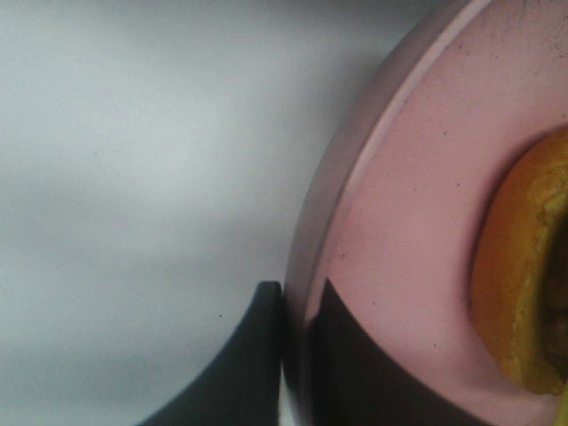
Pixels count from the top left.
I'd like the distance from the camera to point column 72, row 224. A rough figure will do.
18 cm

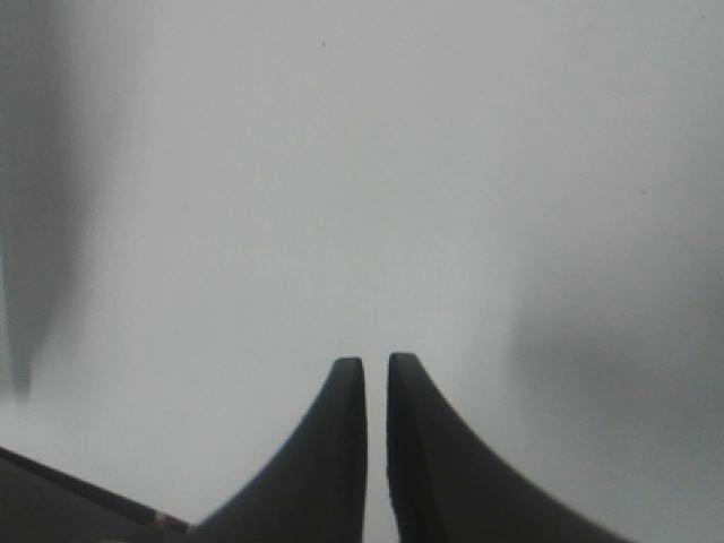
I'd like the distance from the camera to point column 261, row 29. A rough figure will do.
25 cm

